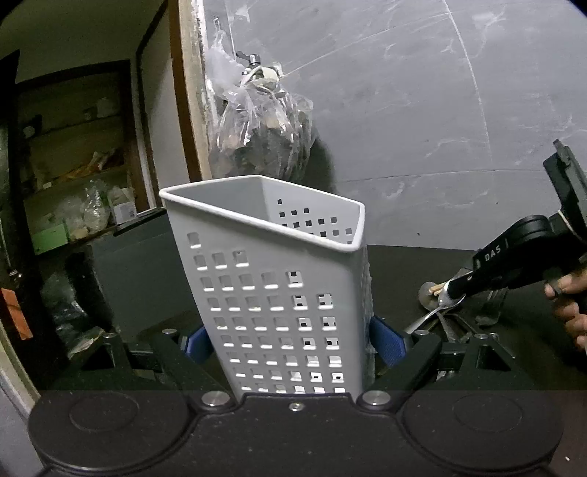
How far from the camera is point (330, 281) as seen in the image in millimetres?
101

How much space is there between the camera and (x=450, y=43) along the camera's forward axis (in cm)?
31.3

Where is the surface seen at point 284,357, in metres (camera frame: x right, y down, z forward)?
(-0.006, 0.048, 0.119)

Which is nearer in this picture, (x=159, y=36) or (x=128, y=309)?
(x=128, y=309)

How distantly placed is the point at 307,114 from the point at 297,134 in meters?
0.05

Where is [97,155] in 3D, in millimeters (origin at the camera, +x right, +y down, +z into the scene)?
(-1285, -627, 1343)

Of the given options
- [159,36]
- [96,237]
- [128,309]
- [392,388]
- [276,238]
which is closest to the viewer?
[392,388]

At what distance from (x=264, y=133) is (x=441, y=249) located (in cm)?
38.3

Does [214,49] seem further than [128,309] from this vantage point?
No

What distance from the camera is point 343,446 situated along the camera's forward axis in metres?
0.04

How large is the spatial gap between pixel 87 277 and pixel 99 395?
4.386 ft

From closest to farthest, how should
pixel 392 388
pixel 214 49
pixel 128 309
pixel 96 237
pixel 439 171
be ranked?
1. pixel 392 388
2. pixel 439 171
3. pixel 214 49
4. pixel 128 309
5. pixel 96 237

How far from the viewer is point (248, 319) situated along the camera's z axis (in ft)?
0.38

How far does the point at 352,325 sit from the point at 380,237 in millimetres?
486

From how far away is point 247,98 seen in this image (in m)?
0.45

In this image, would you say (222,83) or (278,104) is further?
(222,83)

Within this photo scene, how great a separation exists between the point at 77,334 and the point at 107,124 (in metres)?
1.33

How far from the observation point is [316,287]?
10.3 centimetres

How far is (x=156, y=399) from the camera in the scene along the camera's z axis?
54 mm

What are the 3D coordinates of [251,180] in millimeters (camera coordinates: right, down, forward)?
(-33, -52, 193)

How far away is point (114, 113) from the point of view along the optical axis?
4.543 ft

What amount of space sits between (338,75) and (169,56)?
44.10 inches

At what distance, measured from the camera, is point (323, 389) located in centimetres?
12.1
